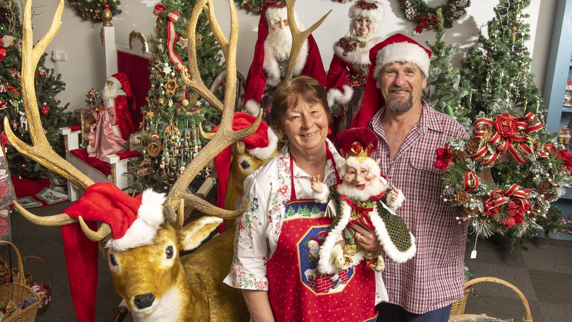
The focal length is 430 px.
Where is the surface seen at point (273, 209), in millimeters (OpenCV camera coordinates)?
(-42, 162, 1430)

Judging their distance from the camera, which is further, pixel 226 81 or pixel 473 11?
pixel 473 11

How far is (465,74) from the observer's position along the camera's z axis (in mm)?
3980

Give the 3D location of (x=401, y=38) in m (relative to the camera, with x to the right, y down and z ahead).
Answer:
(0.52, -0.55, 1.95)

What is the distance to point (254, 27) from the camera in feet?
15.9

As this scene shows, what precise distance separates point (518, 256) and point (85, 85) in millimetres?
5486

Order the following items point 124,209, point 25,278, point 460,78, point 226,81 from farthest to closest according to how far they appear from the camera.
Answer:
point 460,78, point 25,278, point 226,81, point 124,209

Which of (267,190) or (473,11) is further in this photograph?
(473,11)

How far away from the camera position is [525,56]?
12.4 feet

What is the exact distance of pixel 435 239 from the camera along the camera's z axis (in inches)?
66.9

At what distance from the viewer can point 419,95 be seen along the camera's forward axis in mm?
1797

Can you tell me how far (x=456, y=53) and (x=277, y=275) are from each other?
3.37 m

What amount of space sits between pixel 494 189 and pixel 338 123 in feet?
7.62

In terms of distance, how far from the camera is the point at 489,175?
1631 millimetres

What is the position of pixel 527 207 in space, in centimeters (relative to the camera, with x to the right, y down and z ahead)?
(80, 15, 142)

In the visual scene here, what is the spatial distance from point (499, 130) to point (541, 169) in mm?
184

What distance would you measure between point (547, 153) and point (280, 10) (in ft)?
8.98

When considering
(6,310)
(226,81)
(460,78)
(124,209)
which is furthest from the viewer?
(460,78)

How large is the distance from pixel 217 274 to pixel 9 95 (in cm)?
391

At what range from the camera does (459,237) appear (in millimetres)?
1729

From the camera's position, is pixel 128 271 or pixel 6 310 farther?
pixel 6 310

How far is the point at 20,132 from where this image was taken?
4.73 meters

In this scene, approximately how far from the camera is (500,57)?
12.3 feet
